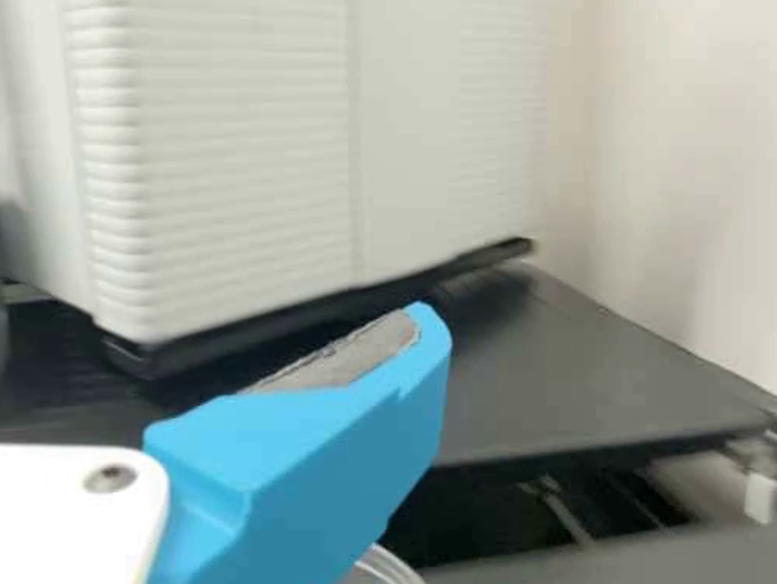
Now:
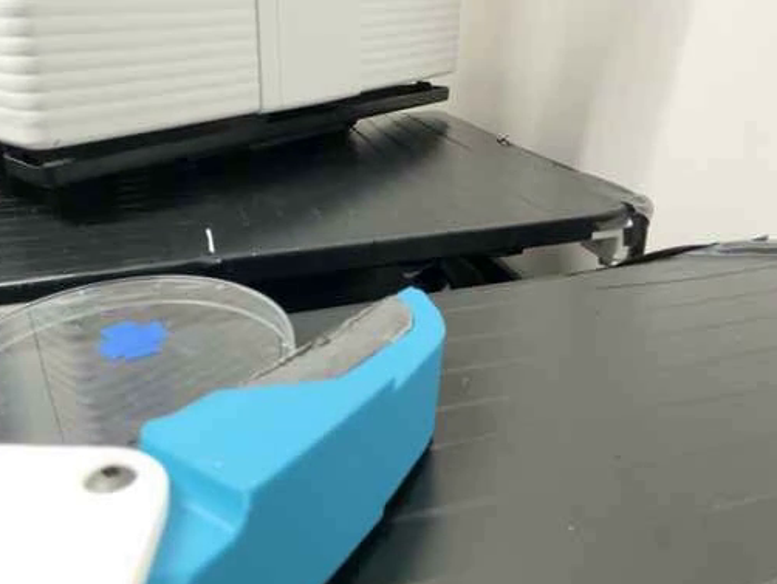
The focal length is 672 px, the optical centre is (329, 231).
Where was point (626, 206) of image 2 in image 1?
[765, 415]
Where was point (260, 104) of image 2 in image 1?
[354, 278]
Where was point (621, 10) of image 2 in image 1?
[729, 184]
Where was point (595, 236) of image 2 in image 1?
[730, 444]
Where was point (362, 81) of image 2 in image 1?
[451, 246]
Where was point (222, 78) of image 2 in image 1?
[320, 257]
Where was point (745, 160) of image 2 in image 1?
out of view
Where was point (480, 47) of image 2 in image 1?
[565, 199]
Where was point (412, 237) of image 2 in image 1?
[534, 451]
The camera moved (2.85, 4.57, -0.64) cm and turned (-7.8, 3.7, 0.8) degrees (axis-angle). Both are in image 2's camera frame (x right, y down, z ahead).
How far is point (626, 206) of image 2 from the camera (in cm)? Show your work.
Match in image 1: (765, 415)
Lens distortion: small
With the camera's turn undone = (765, 415) rotated by (7.8, -3.7, -0.8) degrees = (697, 309)
Parallax in y = 309 − 206 = 103 px
Pixels from centre = 309 − 231 = 78 px
Depth = (focal length × move down − pixels from centre × move ahead) / parallax = (672 × 4.57 − 78 × (-0.64)) / 103 = (3071.04 − (-49.92)) / 103 = 3120.96 / 103 = 30.3 cm
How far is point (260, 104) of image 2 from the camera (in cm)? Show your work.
Match in image 1: (354, 278)
Lens distortion: small
With the camera's turn undone = (354, 278) rotated by (7.8, -3.7, -0.8) degrees = (311, 186)
Parallax in y = 186 − 104 = 82 px
Pixels from centre = 186 − 231 = -45 px
Depth = (focal length × move down − pixels from centre × move ahead) / parallax = (672 × 4.57 − (-45) × (-0.64)) / 82 = (3071.04 − 28.8) / 82 = 3042.24 / 82 = 37.1 cm
